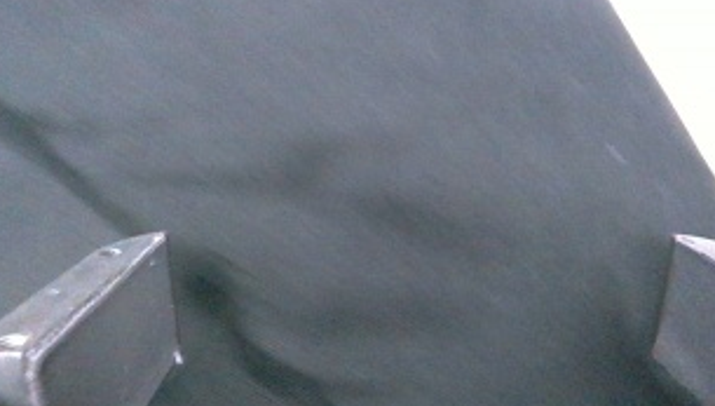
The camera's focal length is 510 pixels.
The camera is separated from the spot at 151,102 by 13.6 cm.
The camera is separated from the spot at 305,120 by 13.2 cm.
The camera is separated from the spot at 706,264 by 7.7 cm.
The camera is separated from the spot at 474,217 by 12.3 cm.
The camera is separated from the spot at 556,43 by 14.5 cm.
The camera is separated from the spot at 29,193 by 11.3 cm.
